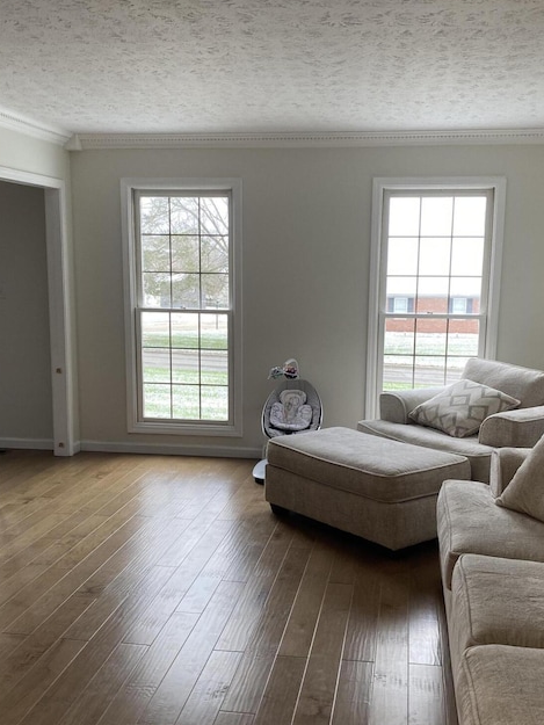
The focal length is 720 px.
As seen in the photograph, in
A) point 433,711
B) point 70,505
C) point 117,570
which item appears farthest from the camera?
point 70,505

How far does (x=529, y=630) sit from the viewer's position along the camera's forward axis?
2.10 m

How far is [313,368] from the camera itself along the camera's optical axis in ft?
19.6

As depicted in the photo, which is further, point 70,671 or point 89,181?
point 89,181

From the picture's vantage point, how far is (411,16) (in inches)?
120

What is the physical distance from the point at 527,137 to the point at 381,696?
4347 mm

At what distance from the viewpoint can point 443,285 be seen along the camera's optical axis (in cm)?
577

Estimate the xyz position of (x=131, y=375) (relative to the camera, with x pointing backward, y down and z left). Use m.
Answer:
(-6.23, 0.11, 1.21)

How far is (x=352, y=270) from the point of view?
582 centimetres

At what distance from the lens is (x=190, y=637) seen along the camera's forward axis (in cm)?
300

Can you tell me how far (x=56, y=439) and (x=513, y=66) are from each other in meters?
4.55

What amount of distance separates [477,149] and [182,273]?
2.56 m

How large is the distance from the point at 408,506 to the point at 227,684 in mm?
1558

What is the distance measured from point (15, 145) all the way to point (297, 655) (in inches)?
162

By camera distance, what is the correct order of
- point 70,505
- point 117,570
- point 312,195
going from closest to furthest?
point 117,570 < point 70,505 < point 312,195

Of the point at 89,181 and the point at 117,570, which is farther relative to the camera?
the point at 89,181

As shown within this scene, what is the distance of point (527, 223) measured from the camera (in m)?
5.53

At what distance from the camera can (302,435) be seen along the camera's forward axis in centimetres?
467

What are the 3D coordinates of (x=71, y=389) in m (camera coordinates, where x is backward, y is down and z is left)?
(-6.19, 0.23, 1.71)

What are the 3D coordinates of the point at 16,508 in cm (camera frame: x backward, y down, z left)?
(-478, 97, 169)

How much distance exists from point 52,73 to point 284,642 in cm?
323

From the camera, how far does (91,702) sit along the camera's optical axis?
2517mm
